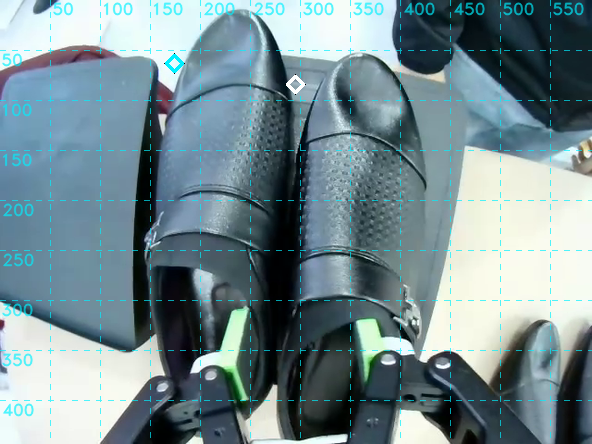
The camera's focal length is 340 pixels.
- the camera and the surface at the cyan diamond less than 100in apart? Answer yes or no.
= Yes
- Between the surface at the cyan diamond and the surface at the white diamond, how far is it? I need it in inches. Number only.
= 55.2
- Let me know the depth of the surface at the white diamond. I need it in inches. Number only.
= 8.9
